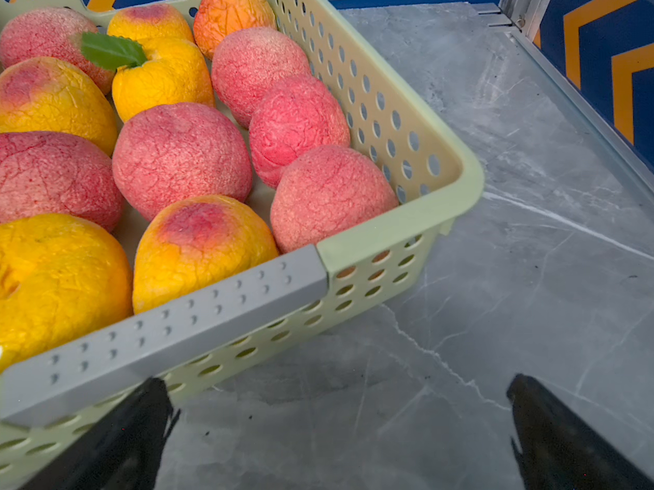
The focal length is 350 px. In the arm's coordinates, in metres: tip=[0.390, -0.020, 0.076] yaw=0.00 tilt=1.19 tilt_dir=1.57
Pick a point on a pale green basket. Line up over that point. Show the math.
Pale green basket: pixel (164, 318)
Where the gripper would land: (341, 441)
Error right in the picture: about -0.046 m
Error up in the picture: about 0.012 m
Picture right, in the arm's axes = (cos(yaw), sin(yaw)) = (cos(0.00), sin(0.00)) = (1.000, 0.000)
Picture up, in the arm's axes = (-sin(yaw), cos(yaw)) = (0.000, 1.000)
Move = error right * picture right + error up * picture up = -0.046 * (1.000, 0.000) + 0.012 * (0.000, 1.000) = (-0.046, 0.012) m
New position = tip + move = (0.390, -0.020) + (-0.046, 0.012) = (0.344, -0.008) m
Distance to move = sqrt((-0.046)^2 + 0.012^2) = 0.048 m
Lined up to begin with (within 0.02 m)? 0.048 >= 0.02, so no
